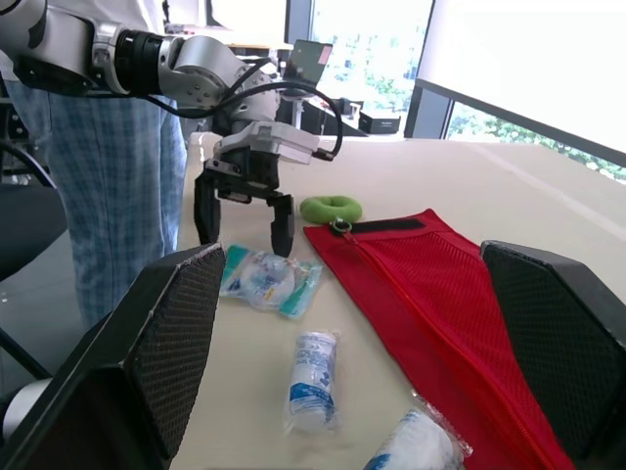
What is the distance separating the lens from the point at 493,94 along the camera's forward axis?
3.799ft

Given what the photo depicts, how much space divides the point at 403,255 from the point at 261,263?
0.15 metres

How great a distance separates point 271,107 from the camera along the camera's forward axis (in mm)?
369

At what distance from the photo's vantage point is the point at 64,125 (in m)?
0.65

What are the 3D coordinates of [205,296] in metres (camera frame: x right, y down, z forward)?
(-0.025, 0.014, 0.087)

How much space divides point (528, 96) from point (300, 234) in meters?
0.94

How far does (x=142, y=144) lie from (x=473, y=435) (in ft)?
2.34

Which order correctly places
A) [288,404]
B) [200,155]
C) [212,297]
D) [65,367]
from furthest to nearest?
1. [200,155]
2. [288,404]
3. [212,297]
4. [65,367]

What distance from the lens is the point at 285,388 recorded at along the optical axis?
0.26 m

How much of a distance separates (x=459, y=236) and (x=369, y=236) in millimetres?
114

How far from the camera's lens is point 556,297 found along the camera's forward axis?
71 mm

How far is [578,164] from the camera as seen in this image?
0.80 meters

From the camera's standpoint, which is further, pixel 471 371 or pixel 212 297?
pixel 471 371

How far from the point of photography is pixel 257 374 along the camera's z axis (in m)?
0.27

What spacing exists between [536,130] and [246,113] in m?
0.96

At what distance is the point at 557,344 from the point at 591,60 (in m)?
1.11

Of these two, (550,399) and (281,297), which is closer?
(550,399)

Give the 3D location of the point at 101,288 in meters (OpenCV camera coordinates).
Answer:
(-0.488, 0.119, 0.861)

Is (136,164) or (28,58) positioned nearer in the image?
(28,58)

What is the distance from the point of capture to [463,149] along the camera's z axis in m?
0.80

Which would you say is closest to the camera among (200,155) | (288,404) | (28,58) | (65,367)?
(65,367)

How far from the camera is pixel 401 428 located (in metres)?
0.22

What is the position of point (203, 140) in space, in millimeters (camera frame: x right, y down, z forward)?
(-211, -181, 720)
